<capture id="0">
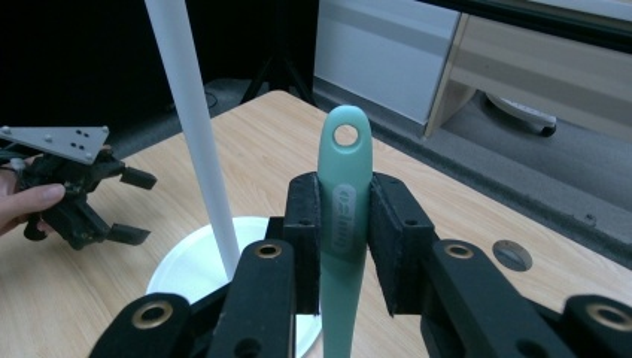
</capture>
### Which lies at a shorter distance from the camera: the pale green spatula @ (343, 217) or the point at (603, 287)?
Closer: the pale green spatula @ (343, 217)

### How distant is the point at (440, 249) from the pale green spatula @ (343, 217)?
4.0 centimetres or so.

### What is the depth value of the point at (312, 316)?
Roughly 35.1 centimetres.

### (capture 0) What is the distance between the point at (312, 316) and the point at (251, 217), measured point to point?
17.1 centimetres or so.

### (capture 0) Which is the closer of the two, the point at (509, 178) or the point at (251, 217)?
That would be the point at (251, 217).

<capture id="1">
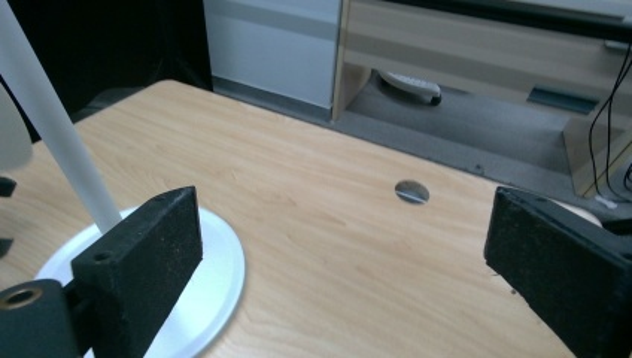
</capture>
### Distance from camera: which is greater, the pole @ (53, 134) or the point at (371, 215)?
That's the point at (371, 215).

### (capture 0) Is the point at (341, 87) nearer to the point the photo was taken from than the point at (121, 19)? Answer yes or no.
No.

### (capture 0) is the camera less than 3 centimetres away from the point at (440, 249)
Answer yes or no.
No.

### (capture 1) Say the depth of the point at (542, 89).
Looks like 121.4 centimetres.

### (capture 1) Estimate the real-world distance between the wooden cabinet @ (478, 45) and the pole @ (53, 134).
Somewhere around 136.7 centimetres.

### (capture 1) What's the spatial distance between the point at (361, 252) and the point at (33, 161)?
Roughly 48.3 centimetres.

